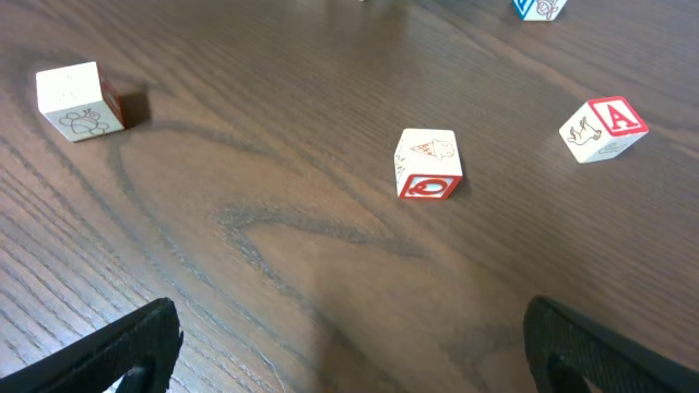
Query: i need the depth for point column 114, row 330
Result: 76 mm
Query: what's the real distance point column 371, row 94 to the white block seen at column 83, row 103
Result: 172 mm
Query: How far back from the lens is the white block seen at column 83, row 103?
Result: 190 mm
Query: How far is it from point column 129, row 158 over to point column 581, row 328?
Result: 228 mm
Query: How far off is point column 114, row 330 from point column 541, row 18?
Result: 366 mm
